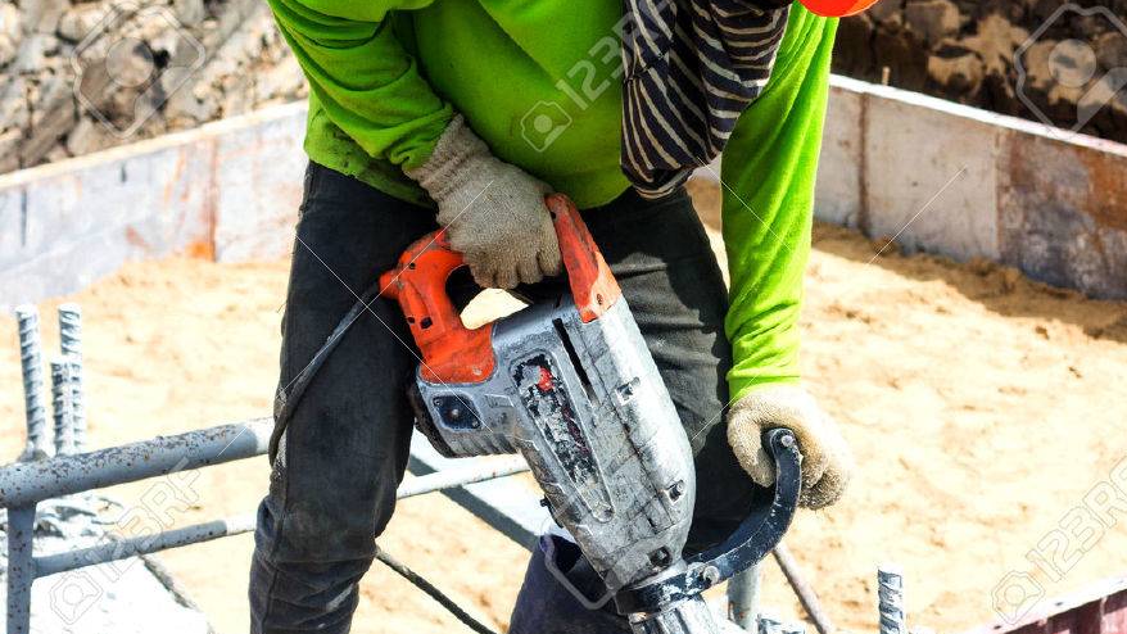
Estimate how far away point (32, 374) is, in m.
3.506
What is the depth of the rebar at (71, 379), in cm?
352.1
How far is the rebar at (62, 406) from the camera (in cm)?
352.3
